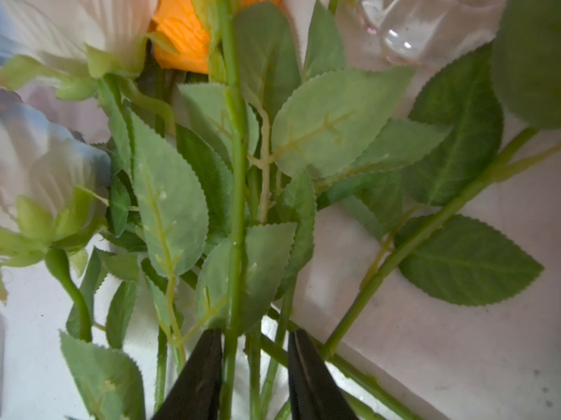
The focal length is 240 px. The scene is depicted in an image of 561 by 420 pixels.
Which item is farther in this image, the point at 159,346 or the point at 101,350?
the point at 159,346

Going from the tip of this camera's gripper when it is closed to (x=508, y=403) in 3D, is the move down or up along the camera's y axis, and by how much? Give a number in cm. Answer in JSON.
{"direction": "down", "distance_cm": 2.4}

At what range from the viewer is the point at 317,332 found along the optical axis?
122 millimetres

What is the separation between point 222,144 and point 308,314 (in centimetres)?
8.9

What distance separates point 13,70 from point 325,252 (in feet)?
0.506

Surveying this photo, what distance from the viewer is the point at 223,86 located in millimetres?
85

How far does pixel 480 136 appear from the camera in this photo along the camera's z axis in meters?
0.098

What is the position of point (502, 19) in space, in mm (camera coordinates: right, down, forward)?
(76, -61, 88)

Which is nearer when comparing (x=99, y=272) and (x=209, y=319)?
(x=209, y=319)

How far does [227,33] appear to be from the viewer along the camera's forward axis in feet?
0.286

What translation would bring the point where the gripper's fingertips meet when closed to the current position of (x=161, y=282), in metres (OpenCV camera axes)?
(-0.045, -0.020, 0.006)

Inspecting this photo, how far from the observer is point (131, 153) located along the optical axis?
91 millimetres

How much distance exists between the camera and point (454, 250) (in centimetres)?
10.7

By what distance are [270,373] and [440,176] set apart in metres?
0.118

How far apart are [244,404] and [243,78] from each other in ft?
0.508

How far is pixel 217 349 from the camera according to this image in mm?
85

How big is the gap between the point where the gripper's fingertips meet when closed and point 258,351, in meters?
0.012

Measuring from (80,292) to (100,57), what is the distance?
104mm

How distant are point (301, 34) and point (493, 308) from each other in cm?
14.8

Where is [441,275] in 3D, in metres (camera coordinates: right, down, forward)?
(0.068, 0.026, 0.107)

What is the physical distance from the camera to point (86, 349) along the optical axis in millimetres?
90

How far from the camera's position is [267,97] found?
0.093 metres

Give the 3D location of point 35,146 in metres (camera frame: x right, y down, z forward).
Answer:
(-0.112, -0.027, 0.097)

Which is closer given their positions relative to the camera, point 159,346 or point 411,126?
point 411,126

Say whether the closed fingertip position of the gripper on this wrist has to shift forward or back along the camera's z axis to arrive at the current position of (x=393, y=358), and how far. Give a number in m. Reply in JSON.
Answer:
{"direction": "forward", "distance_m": 0.021}
